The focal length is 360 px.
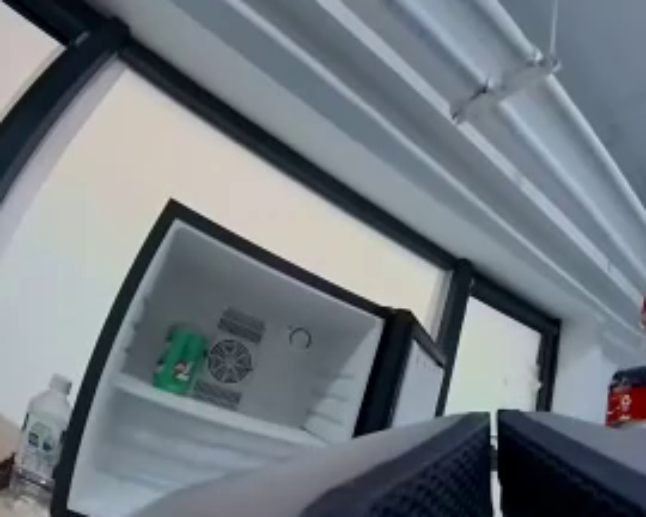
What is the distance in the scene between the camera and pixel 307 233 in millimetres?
1427

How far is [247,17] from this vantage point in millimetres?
1058

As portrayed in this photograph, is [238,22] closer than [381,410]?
No

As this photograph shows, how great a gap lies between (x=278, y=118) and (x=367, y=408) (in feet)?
3.22

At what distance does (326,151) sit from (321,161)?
76 mm

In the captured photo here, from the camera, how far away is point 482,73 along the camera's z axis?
0.97 metres

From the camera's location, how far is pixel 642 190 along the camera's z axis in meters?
2.15

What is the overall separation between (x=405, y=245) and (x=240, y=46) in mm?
1013

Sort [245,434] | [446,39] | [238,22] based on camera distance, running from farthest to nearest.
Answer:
[238,22], [446,39], [245,434]

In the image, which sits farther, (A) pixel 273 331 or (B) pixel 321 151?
(B) pixel 321 151

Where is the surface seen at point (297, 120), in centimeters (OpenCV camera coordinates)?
(-10.0, -44.7, 119.8)

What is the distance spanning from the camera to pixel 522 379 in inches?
67.19

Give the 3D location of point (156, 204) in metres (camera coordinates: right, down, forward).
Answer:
(-0.536, -0.160, 1.213)

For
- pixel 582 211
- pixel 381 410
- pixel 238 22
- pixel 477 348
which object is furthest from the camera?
pixel 477 348

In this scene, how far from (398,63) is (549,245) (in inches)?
46.32

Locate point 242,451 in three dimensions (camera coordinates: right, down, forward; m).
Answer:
(-0.170, 0.362, 0.702)

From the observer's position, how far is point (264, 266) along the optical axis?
0.59 meters

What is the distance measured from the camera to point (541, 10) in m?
1.55

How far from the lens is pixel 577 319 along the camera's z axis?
5.865 feet

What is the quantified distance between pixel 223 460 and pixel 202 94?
111.8 centimetres

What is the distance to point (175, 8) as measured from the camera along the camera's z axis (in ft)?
3.15

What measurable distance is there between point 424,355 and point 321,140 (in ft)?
2.69

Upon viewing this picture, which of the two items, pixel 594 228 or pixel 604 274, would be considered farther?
pixel 604 274
